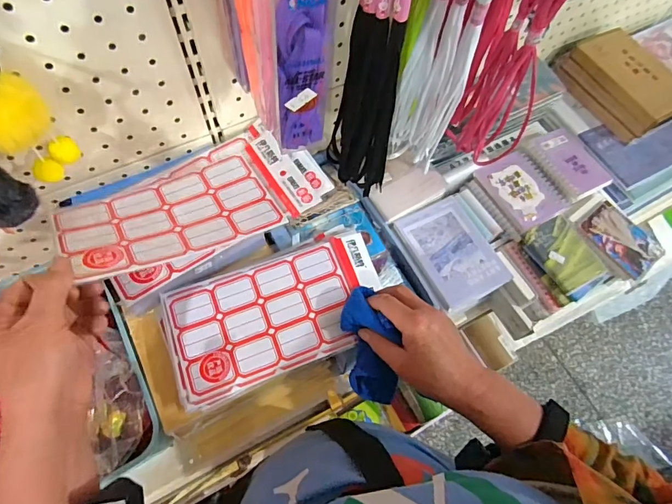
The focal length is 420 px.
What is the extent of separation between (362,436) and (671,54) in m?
0.821

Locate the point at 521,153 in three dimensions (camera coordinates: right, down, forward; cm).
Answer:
(28.0, -14.9, 63.8)

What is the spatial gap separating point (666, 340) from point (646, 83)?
3.691 feet

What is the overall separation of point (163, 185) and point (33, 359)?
215mm

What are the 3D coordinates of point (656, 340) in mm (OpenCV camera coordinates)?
(1065, 295, 1406)

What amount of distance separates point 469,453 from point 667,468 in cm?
129.8

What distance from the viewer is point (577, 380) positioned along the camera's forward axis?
134.0cm

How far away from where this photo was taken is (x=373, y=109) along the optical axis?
42.2 centimetres

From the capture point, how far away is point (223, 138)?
49.7 cm

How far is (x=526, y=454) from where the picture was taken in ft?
1.065

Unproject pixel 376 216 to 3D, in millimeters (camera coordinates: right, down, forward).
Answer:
(55, -48, 577)

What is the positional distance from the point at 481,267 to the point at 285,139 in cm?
33.8

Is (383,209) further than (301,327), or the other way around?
(383,209)

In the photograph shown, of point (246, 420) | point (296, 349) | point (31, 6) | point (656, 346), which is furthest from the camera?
point (656, 346)

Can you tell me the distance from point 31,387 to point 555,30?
2.636 feet

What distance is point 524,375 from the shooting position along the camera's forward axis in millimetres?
1350

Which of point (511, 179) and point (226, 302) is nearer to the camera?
point (226, 302)

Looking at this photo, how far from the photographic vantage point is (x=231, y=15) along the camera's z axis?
1.211 feet

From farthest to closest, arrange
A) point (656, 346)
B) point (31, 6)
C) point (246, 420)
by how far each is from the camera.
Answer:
point (656, 346) → point (246, 420) → point (31, 6)

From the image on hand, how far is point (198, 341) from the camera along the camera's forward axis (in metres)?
0.459

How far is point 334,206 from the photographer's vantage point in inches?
22.83

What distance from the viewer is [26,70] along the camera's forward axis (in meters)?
0.329

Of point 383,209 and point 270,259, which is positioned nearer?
point 270,259
